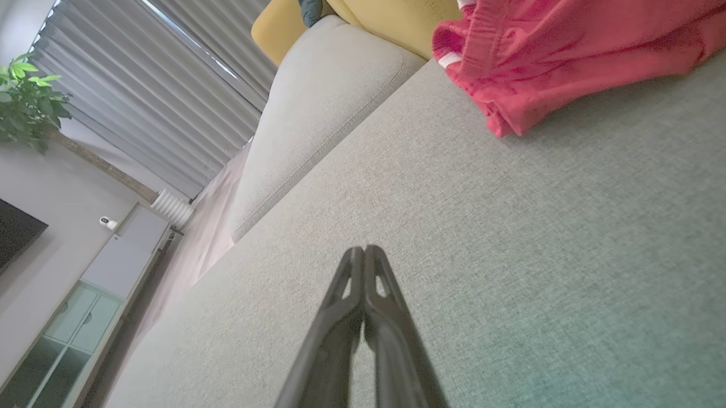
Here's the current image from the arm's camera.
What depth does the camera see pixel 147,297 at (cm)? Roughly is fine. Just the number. 256
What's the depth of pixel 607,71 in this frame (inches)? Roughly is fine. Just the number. 6
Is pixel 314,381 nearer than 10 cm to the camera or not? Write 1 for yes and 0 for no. 1
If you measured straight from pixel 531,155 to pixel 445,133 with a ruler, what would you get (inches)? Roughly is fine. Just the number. 3
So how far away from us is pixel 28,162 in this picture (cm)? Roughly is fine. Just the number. 270
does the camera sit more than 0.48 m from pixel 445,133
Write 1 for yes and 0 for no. 0
